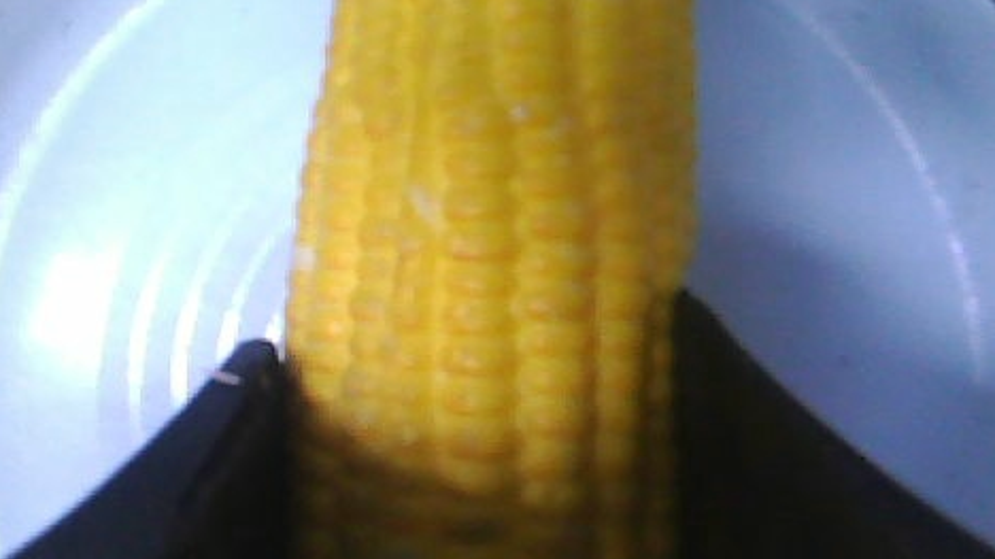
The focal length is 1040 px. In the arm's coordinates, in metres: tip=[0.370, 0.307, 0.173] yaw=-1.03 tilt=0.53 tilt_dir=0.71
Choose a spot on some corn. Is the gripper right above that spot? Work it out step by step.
Corn: pixel (504, 217)
Going straight down, the gripper lands at: (490, 413)
Error right in the picture ≈ 0.004 m
Error up in the picture ≈ 0.020 m
Picture right, in the arm's axes = (cos(yaw), sin(yaw)) = (cos(-1.03), sin(-1.03)) = (0.515, -0.857)
Picture up, in the arm's axes = (-sin(yaw), cos(yaw)) = (0.857, 0.515)
Move = error right × picture right + error up × picture up = 0.004 × (0.515, -0.857) + 0.020 × (0.857, 0.515) = (0.019, 0.007) m
New position = tip + move = (0.370, 0.307) + (0.019, 0.007) = (0.389, 0.314) m
Length of the move = √(0.019² + 0.007²) = 0.02025 m
Lined up (within 0.02 m)? 0.02025 ≥ 0.02, so no
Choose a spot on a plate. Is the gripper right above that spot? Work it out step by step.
Plate: pixel (45, 277)
Going straight down, the gripper lands at: (490, 413)
Error right in the picture ≈ -0.073 m
Error up in the picture ≈ 0.017 m
Picture right, in the arm's axes = (cos(yaw), sin(yaw)) = (cos(-1.03), sin(-1.03)) = (0.515, -0.857)
Picture up, in the arm's axes = (-sin(yaw), cos(yaw)) = (0.857, 0.515)
Move = error right × picture right + error up × picture up = -0.073 × (0.515, -0.857) + 0.017 × (0.857, 0.515) = (-0.023, 0.071) m
New position = tip + move = (0.370, 0.307) + (-0.023, 0.071) = (0.347, 0.378) m
Length of the move = √((-0.023)² + 0.071²) = 0.075 m
Lined up (within 0.02 m)? 0.075 ≥ 0.02, so no
